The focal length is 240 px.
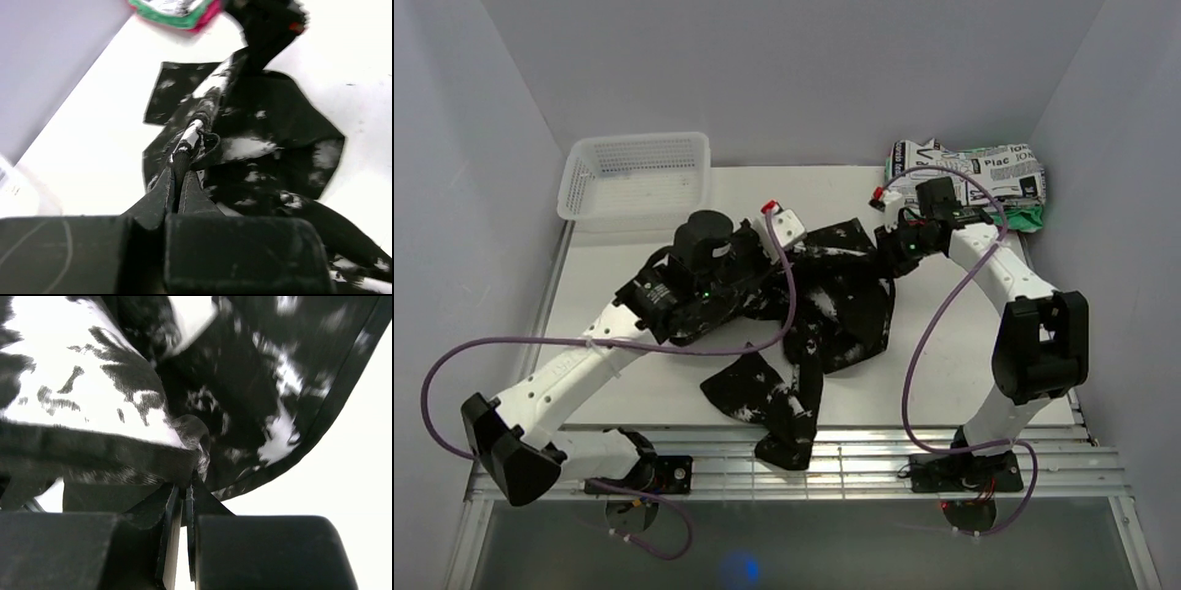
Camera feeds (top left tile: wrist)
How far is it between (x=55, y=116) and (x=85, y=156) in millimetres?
158

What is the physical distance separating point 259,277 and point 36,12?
0.613 m

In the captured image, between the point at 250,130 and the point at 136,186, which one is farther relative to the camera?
the point at 136,186

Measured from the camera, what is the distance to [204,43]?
1.777 feet

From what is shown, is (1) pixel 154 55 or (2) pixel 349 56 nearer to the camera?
(2) pixel 349 56

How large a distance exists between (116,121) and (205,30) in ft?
0.959

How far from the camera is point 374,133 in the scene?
1.277ft

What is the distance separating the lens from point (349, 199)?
0.371m

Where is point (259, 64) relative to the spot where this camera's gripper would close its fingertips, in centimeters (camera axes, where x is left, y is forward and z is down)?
(-10.1, 18.8, -13.6)

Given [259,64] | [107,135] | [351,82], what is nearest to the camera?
[259,64]

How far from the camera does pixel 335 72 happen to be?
0.439 m

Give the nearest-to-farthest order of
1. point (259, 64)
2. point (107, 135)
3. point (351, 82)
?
point (259, 64), point (351, 82), point (107, 135)

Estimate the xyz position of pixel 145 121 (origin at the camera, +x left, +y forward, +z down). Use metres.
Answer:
(0.099, 0.519, -0.059)

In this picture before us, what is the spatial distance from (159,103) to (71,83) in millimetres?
262

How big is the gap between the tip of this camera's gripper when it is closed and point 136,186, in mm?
351

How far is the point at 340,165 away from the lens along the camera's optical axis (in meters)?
0.389

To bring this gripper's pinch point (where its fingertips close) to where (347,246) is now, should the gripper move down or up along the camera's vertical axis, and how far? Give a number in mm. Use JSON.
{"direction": "down", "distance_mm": 107}

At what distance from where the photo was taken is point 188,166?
0.489ft

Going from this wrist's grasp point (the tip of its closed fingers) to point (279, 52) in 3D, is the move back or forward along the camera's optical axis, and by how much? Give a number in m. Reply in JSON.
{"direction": "forward", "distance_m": 0.166}

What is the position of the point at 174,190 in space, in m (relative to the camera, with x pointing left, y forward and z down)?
(0.008, 0.111, 0.019)

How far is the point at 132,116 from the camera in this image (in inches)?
21.06

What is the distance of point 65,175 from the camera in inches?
21.17

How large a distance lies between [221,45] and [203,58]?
49mm

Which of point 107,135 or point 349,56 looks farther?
point 107,135

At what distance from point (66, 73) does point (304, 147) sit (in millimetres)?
558

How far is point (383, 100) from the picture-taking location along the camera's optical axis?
40.0 centimetres

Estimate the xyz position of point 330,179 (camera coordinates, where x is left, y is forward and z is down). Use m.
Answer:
(-0.217, 0.372, 0.046)
